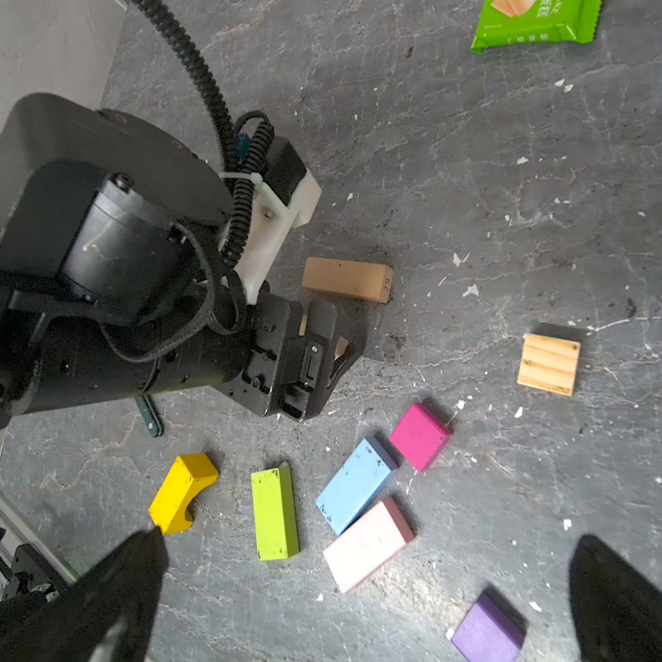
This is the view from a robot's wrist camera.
**Question:** Would the green snack packet seen at (x=541, y=4) be in the half of this photo touching the neighbouring image if the neighbour went on the right? Answer in JSON.
**Answer:** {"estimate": "yes"}

**Question:** Suppose someone nudged the small tan cube seen at (x=550, y=355) farther from the gripper. In the camera's view, would it shift right or left? Answer in JSON.
**Answer:** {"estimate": "right"}

**Question:** Suppose the small tan cube seen at (x=550, y=355) is centered in the frame; which way should the camera turn to center the pink bar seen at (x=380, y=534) instead, left or right? Answer in JSON.
**Answer:** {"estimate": "left"}

**Question:** Bucketing x into two bins where bin 0 is the right half, which does the green snack packet seen at (x=541, y=4) fall in, column 1 or column 0? Answer in JSON.
**Answer:** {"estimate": "column 0"}

**Question:** Turn the image a quarter turn counterclockwise. Which of the pink bar or the small tan cube seen at (x=550, y=355) would then be further right? Answer in JSON.
**Answer:** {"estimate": "the pink bar"}

**Question:** If objects in the photo were listed from top to bottom, which of the pink bar or the green snack packet seen at (x=541, y=4) would come later? Answer in JSON.
**Answer:** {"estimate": "the pink bar"}

